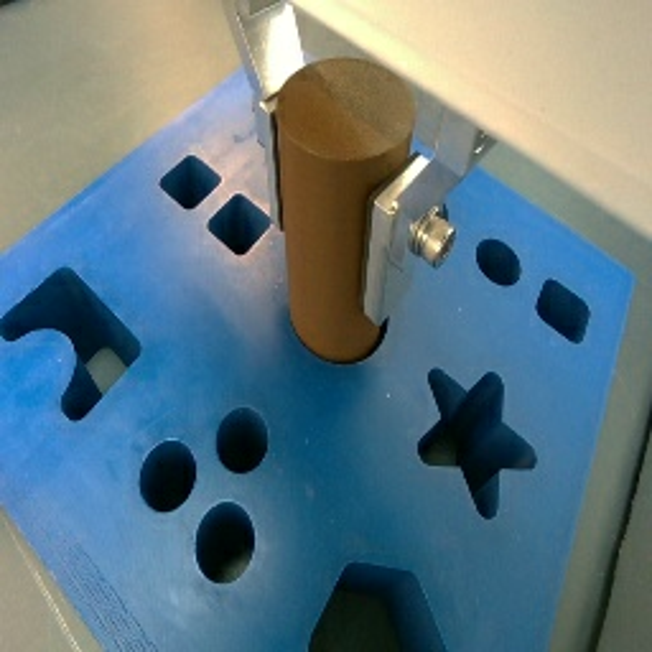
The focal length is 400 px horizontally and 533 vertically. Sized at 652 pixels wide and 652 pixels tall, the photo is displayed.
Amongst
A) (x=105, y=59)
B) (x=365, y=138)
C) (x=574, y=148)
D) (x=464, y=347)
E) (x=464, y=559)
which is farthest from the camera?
(x=105, y=59)

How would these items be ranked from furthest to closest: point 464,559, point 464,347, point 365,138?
point 464,347
point 464,559
point 365,138

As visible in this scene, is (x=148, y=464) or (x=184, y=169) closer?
(x=148, y=464)

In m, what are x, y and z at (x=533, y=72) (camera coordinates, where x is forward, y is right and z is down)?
(0.065, 0.036, -0.031)

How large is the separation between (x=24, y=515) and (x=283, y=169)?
115mm

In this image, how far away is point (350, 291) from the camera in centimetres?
13.2

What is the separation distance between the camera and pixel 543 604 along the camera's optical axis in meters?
0.128

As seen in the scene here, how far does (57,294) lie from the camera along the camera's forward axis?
0.553ft

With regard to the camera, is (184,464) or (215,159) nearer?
(184,464)

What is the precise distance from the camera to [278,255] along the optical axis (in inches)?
7.01

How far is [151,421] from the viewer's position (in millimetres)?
141

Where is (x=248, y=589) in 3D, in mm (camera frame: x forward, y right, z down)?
(122, -22, 61)

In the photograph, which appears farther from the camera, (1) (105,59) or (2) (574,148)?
(1) (105,59)

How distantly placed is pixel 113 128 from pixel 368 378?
235 millimetres

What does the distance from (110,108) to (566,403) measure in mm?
314

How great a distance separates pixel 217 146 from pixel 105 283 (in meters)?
0.079

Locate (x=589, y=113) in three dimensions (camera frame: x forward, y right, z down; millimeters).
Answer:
(62, 43, -25)

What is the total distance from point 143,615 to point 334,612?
0.259ft

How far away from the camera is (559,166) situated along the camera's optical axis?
0.066 metres

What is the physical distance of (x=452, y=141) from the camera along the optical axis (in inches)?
3.81

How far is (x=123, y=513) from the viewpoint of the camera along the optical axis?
0.128m

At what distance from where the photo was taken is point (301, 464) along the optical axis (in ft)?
0.459

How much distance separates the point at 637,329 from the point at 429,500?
7.81 inches
